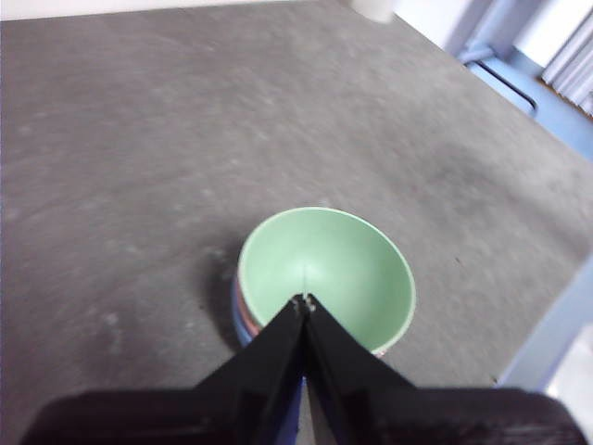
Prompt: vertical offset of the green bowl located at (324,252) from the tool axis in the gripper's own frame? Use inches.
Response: down 4.2 inches

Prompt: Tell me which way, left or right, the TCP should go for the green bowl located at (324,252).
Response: right

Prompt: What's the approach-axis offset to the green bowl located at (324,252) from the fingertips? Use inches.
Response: 11.0 inches

